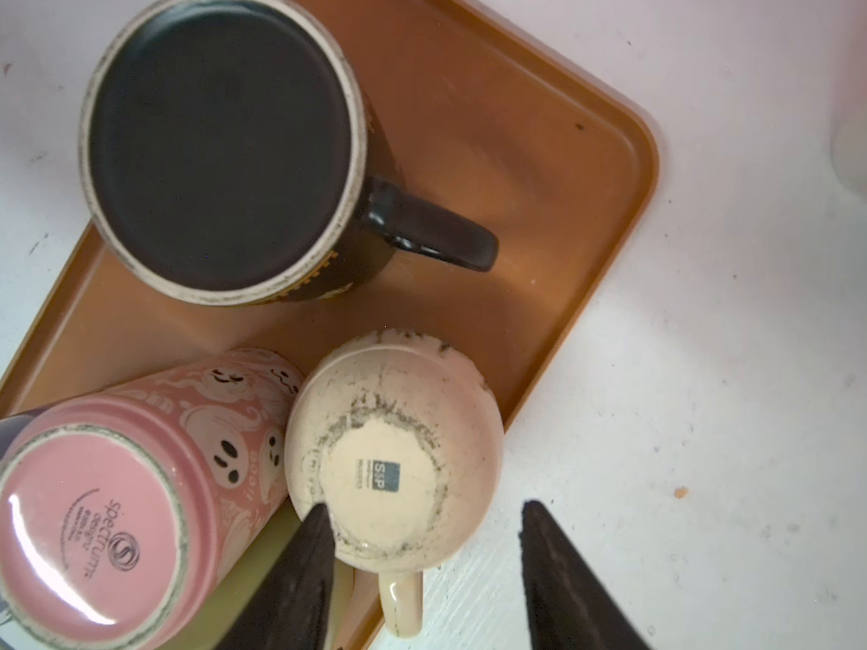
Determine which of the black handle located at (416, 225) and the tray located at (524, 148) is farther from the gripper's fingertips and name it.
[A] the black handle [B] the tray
B
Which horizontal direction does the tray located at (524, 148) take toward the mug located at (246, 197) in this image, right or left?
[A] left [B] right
A
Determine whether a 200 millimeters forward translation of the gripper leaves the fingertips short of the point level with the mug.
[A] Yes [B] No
B
